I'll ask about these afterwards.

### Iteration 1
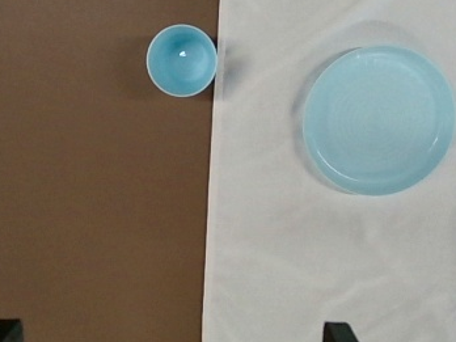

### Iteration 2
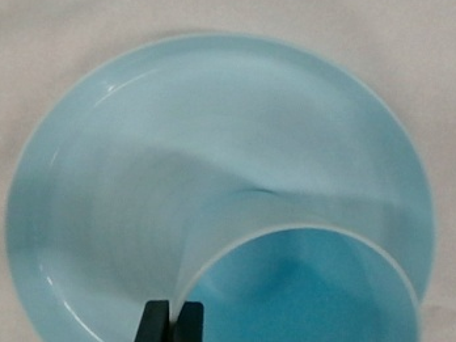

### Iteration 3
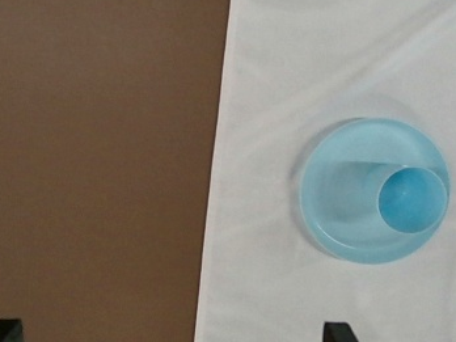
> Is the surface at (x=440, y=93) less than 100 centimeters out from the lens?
yes
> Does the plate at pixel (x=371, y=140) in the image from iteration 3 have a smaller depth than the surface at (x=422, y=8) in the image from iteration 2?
no
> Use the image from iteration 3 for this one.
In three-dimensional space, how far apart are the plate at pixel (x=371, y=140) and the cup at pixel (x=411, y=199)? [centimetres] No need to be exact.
9 centimeters
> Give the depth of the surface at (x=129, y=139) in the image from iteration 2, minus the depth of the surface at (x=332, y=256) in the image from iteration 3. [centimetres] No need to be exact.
-44 centimeters
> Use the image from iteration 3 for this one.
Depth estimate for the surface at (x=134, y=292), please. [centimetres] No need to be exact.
67 centimeters
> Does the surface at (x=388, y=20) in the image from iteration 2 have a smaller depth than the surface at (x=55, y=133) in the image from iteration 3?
yes
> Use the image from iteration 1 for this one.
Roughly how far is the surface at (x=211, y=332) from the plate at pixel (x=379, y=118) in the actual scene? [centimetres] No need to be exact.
36 centimeters
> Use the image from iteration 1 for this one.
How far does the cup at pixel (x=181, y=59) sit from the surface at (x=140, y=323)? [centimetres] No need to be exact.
36 centimeters
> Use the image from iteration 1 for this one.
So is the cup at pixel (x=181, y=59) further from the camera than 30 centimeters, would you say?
yes
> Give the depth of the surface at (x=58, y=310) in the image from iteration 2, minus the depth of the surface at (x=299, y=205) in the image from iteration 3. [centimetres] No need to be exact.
-41 centimeters
